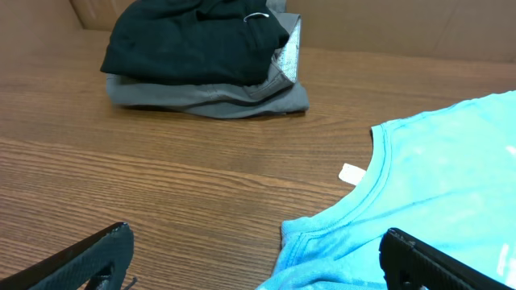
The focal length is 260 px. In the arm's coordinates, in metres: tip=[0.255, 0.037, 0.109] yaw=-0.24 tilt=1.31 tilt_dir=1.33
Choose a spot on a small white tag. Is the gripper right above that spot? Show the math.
Small white tag: pixel (351, 173)
Where the gripper would land: below the image
Error right in the image ≈ 0.103 m
Error up in the image ≈ 0.144 m
Image right, in the arm's axes = (cos(yaw), sin(yaw)) = (cos(-0.24), sin(-0.24)) = (0.971, -0.238)
Image up, in the arm's axes = (-sin(yaw), cos(yaw)) = (0.238, 0.971)
Move = error right × image right + error up × image up = 0.103 × (0.971, -0.238) + 0.144 × (0.238, 0.971) = (0.134, 0.115) m
Target = tip + move = (0.255, 0.037) + (0.134, 0.115) = (0.389, 0.152) m
Distance to move = √(0.134² + 0.115²) = 0.177 m
Lined up (within 0.02 m)? 0.177 ≥ 0.02, so no
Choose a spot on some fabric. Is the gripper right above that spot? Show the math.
Fabric: pixel (185, 43)
Where the gripper would land: below the image
Error right in the image ≈ -0.092 m
Error up in the image ≈ 0.277 m
Image right, in the arm's axes = (cos(yaw), sin(yaw)) = (cos(-0.24), sin(-0.24)) = (0.971, -0.238)
Image up, in the arm's axes = (-sin(yaw), cos(yaw)) = (0.238, 0.971)
Move = error right × image right + error up × image up = -0.092 × (0.971, -0.238) + 0.277 × (0.238, 0.971) = (-0.023, 0.291) m
Target = tip + move = (0.255, 0.037) + (-0.023, 0.291) = (0.232, 0.328) m
Distance to move = √((-0.023)² + 0.291²) = 0.292 m
Lined up (within 0.02 m)? 0.292 ≥ 0.02, so no
